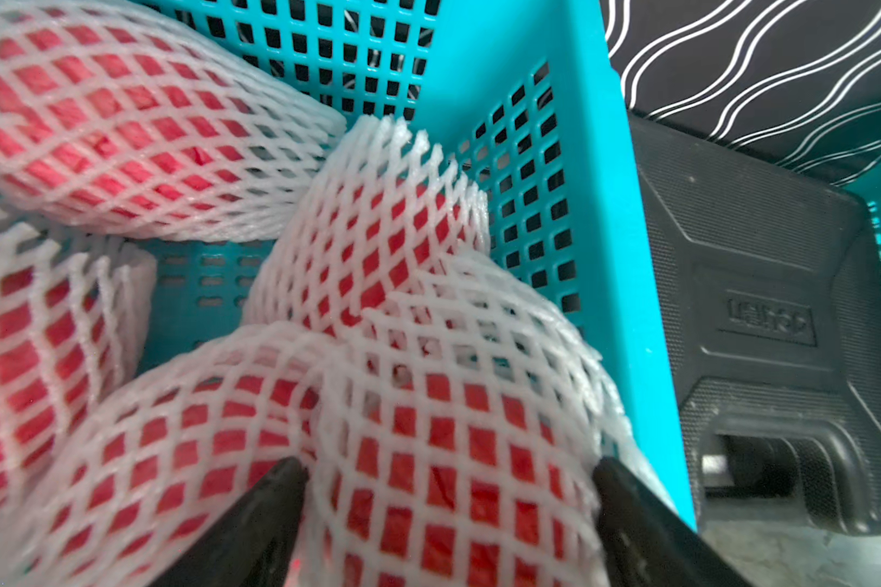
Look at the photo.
> What's the left-right, up-down, front-back correction to get the jaws on the teal basket at [471, 51]?
The teal basket at [471, 51] is 0.3 in to the right, 3.9 in up and 4.7 in forward.
